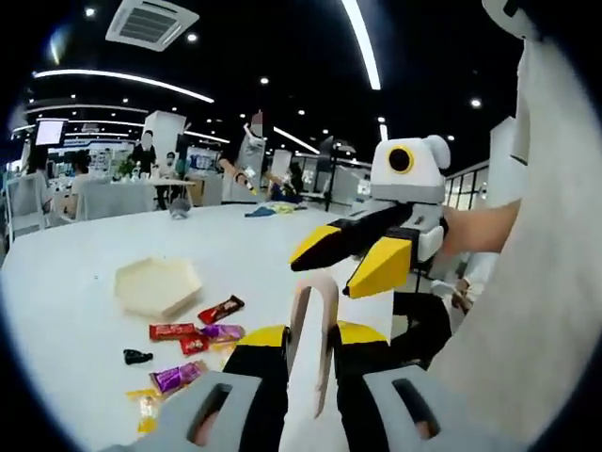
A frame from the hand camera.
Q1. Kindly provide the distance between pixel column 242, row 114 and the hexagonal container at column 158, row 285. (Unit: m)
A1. Approximately 5.473m.

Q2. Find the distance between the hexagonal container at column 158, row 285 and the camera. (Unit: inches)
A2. Approximately 13.1in.

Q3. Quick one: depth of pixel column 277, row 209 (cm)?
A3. Approximately 147.4cm.

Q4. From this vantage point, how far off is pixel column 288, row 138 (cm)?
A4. Approximately 545.4cm.

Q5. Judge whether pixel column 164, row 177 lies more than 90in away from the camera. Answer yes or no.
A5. Yes.

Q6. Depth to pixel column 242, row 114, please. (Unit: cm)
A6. Approximately 449.1cm.

